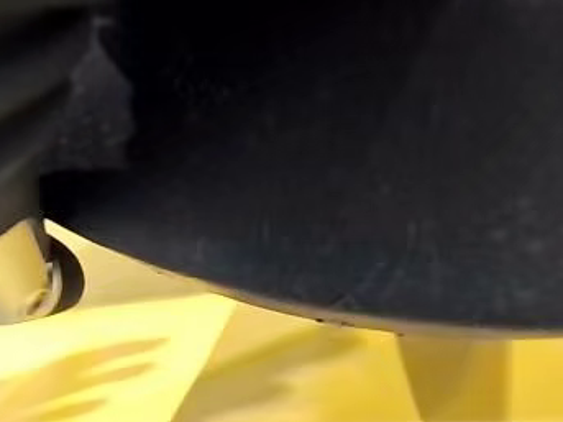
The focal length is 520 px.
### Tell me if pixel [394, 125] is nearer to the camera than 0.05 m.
no

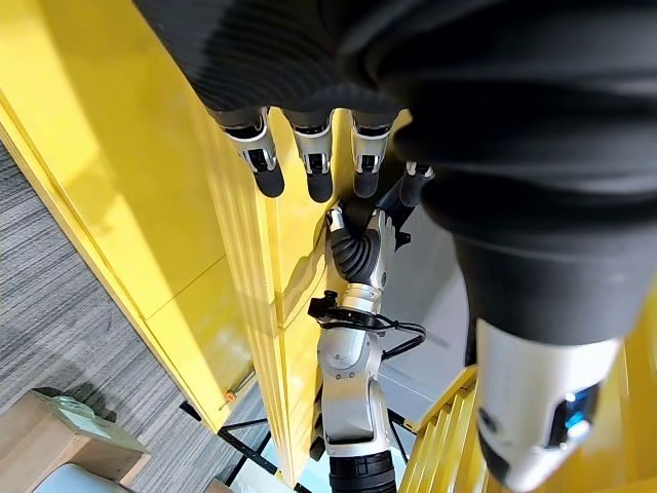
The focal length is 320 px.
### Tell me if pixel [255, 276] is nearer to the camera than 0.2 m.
no

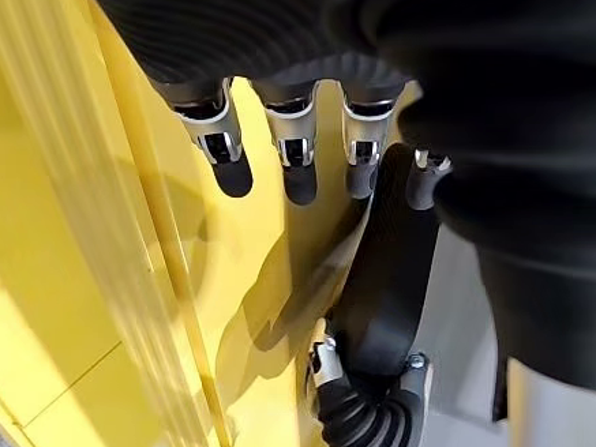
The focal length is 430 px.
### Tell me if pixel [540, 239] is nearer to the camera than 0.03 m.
no

